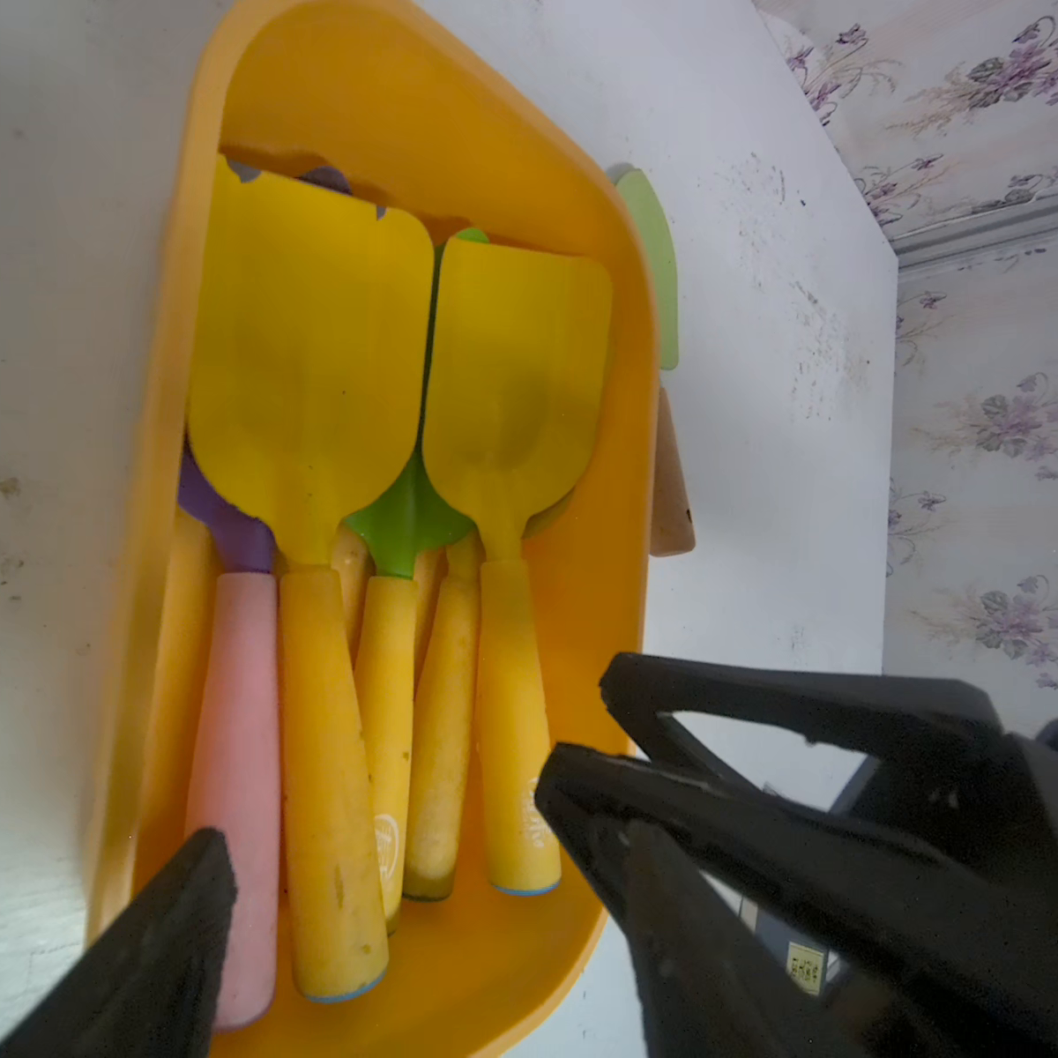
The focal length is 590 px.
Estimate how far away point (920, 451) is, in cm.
74.1
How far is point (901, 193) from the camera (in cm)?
67.2
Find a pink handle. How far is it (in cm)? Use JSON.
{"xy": [238, 733], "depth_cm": 15.7}
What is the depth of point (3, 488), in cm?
14.3
